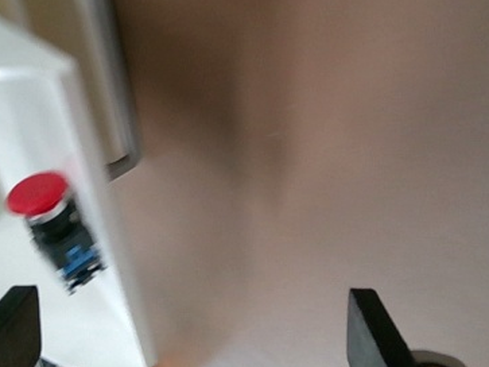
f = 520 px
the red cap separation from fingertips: 20.9cm
